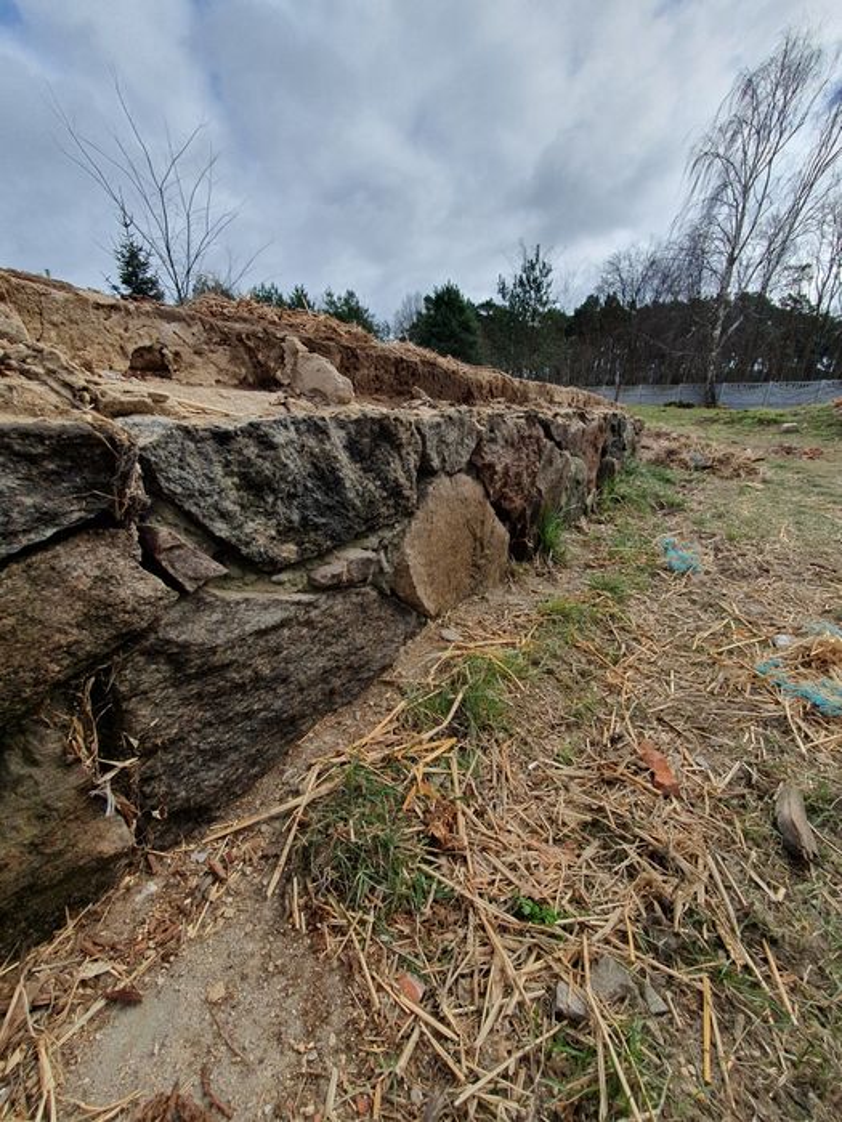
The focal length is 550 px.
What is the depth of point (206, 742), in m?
0.73
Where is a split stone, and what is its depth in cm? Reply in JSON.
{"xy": [244, 690], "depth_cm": 75.7}
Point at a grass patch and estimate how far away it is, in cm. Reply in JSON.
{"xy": [366, 848], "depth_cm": 71.4}
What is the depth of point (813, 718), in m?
0.95
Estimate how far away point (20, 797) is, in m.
0.60
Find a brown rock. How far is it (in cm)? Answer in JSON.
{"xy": [449, 547], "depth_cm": 113.4}
